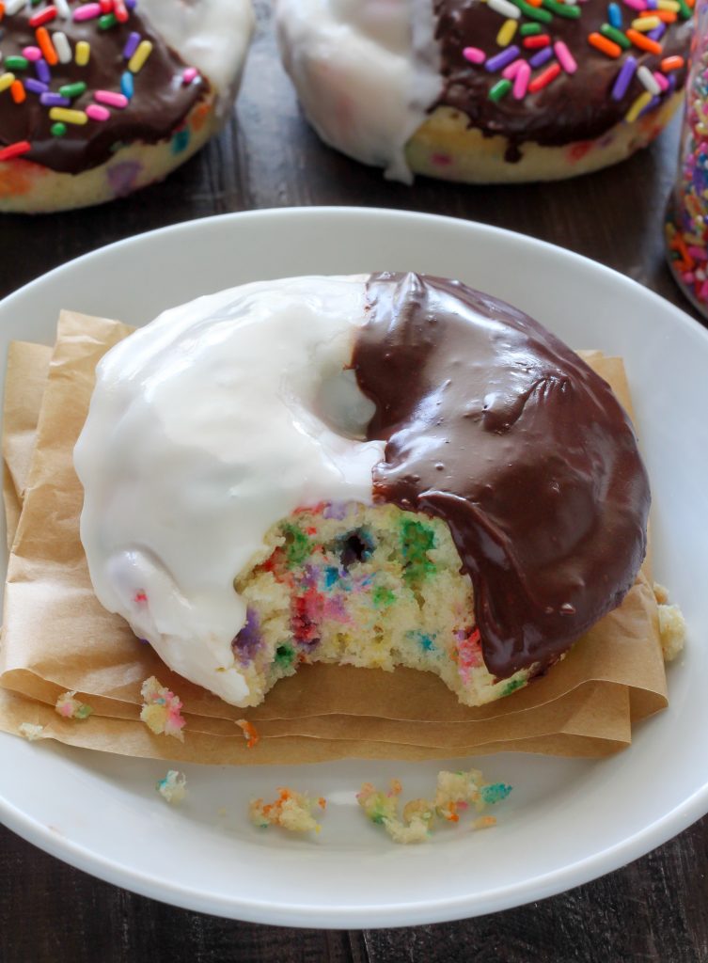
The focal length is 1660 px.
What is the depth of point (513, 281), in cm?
31.1
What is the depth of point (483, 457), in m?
0.252
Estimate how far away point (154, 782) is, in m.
0.259
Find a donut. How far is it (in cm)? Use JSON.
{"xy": [355, 485], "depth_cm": 25.3}
